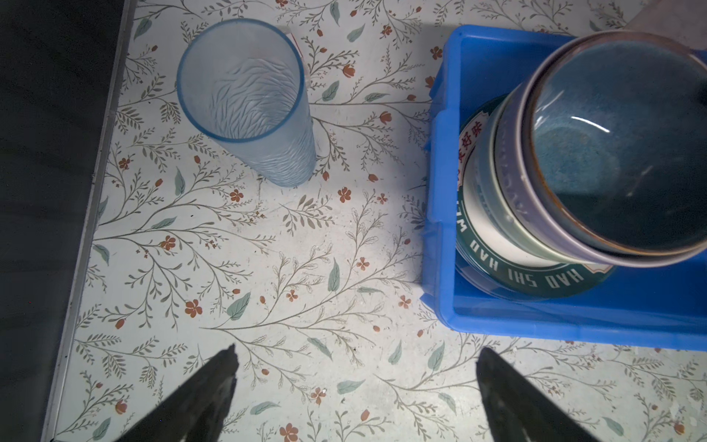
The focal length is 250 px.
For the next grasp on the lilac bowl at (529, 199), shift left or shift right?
right

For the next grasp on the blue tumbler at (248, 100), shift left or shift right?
left

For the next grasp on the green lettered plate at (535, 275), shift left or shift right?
right

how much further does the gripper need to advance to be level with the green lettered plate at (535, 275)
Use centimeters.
13.6

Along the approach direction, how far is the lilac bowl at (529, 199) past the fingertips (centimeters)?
9.0

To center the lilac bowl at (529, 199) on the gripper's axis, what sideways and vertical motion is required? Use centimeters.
11.8 right, 2.6 up

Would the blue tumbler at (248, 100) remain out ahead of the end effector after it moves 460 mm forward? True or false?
False

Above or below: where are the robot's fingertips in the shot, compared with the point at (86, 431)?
Above

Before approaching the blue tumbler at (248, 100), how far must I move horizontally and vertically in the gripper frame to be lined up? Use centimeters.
9.4 left, 7.9 up

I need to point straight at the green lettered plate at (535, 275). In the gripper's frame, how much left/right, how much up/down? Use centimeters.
18.4 right, 6.9 down

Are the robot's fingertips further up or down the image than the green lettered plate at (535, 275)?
Down

